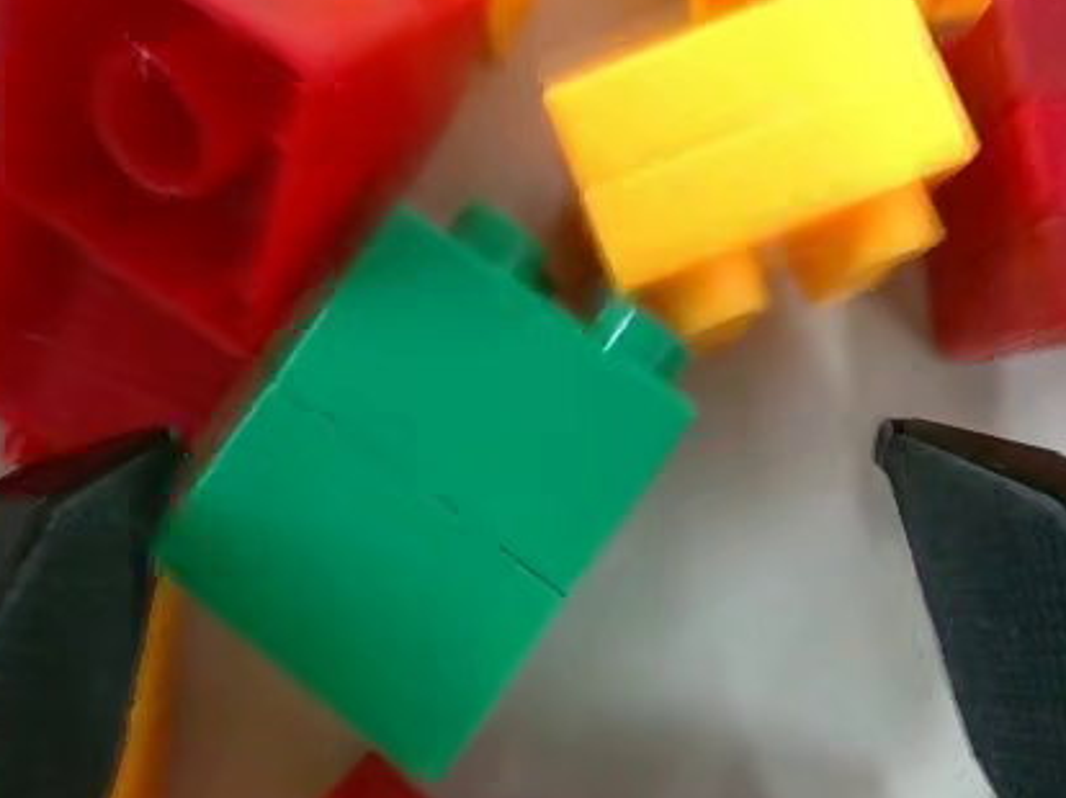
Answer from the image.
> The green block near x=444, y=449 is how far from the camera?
Roughly 8.6 cm
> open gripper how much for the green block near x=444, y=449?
Roughly 3.1 cm
